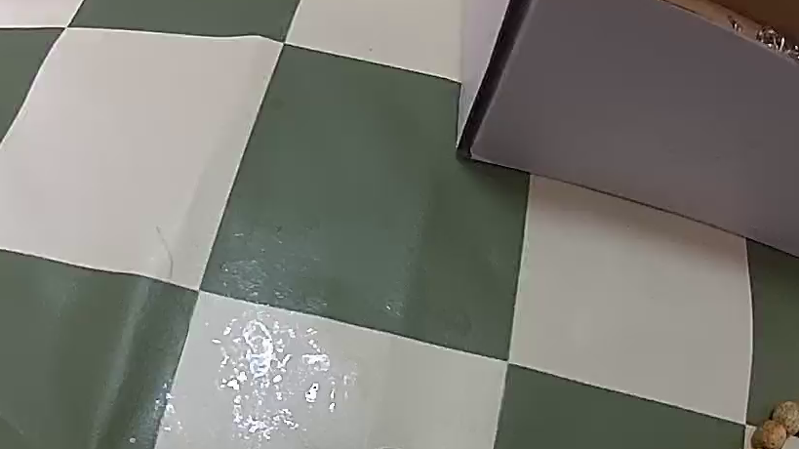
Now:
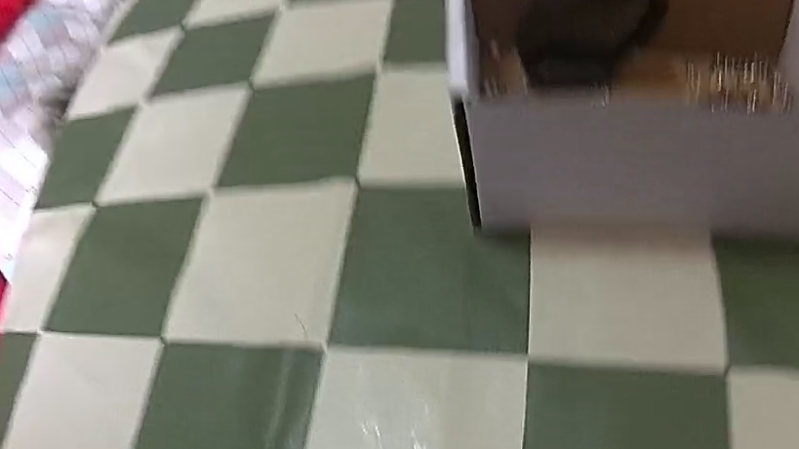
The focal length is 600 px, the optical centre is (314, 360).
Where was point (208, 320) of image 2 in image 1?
[28, 219]
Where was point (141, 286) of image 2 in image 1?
out of view
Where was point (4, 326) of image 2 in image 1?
out of view
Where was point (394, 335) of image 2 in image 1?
[310, 287]
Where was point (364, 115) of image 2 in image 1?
out of view
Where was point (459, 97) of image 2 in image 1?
out of view
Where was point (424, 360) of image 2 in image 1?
[353, 337]
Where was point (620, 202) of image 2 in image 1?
[670, 169]
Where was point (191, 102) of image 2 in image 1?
out of view
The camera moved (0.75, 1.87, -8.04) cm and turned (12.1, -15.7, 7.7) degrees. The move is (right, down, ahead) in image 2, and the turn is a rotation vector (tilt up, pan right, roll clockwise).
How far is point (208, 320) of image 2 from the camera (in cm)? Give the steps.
Same point in image 1: (28, 219)
Lens distortion: too large to triangulate
Estimated depth ≈ 24.1 cm
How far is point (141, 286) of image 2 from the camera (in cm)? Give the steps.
Same point in image 1: out of view, so can't triangulate
Estimated depth ≈ 26.1 cm
